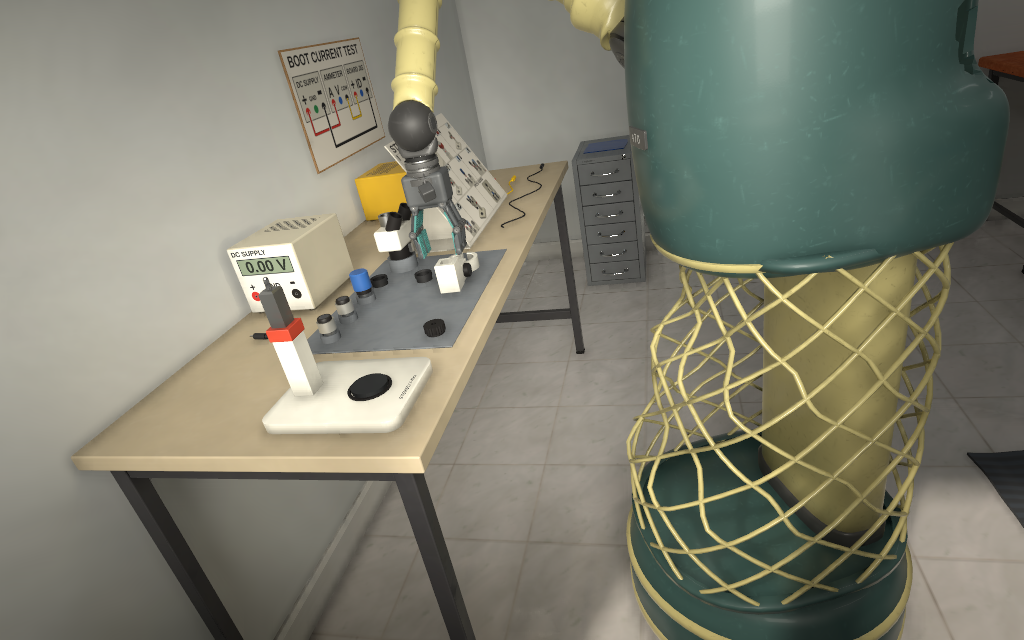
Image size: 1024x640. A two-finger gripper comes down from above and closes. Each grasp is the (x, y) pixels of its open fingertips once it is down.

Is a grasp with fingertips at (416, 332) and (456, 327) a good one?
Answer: Yes

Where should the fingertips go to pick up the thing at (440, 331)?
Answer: [[419, 335], [451, 327]]

